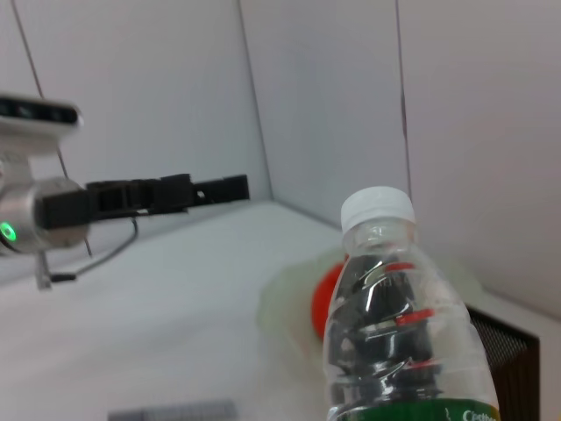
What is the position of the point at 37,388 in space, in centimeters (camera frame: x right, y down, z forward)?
(-25.6, 18.3, 55.1)

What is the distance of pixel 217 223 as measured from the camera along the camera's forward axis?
954 millimetres

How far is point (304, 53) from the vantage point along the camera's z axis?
77.6 cm

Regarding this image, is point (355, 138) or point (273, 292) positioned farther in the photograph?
point (355, 138)

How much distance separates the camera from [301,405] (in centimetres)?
46.9

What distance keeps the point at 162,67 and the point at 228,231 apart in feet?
0.951

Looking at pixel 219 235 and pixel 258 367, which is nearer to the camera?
pixel 258 367

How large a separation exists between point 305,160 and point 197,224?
0.776 feet

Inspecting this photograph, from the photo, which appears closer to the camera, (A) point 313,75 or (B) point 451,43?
(B) point 451,43

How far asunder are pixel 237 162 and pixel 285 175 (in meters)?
0.097

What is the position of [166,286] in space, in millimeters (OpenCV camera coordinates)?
(-165, 104, 736)

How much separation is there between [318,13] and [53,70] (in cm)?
39.5

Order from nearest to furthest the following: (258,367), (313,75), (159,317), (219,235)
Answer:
1. (258,367)
2. (159,317)
3. (313,75)
4. (219,235)

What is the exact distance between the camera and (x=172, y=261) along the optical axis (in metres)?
0.818

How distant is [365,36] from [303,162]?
0.276 m

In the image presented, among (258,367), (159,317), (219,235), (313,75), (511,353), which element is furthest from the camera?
(219,235)

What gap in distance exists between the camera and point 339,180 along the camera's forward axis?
2.624 feet

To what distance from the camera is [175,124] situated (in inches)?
35.48

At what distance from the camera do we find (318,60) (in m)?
0.750

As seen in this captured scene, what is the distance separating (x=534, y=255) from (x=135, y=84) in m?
0.631

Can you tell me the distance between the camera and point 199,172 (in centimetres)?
94.8

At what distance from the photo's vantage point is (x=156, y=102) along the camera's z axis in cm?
87.5

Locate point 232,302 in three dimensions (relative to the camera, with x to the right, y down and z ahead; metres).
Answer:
(-0.068, 0.114, 0.669)
